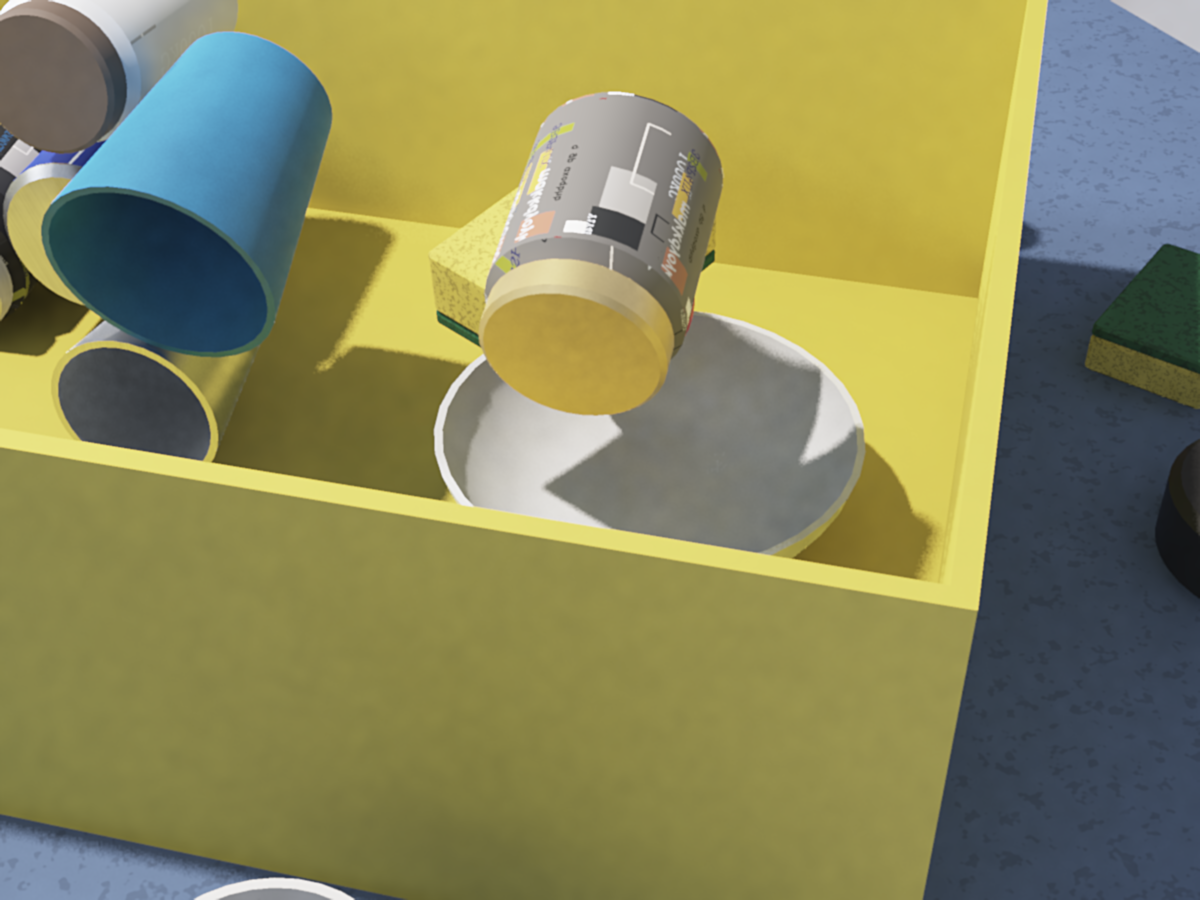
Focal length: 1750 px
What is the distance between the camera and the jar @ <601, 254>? ~553 millimeters
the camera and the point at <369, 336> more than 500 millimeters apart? Yes
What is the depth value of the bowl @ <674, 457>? ~739 millimeters
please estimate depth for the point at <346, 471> ~738 millimeters
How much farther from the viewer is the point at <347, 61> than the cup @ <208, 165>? ~210 millimeters
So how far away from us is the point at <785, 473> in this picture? ~720 millimeters
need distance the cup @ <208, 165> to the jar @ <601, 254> ~167 millimeters
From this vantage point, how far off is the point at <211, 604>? ~506 millimeters
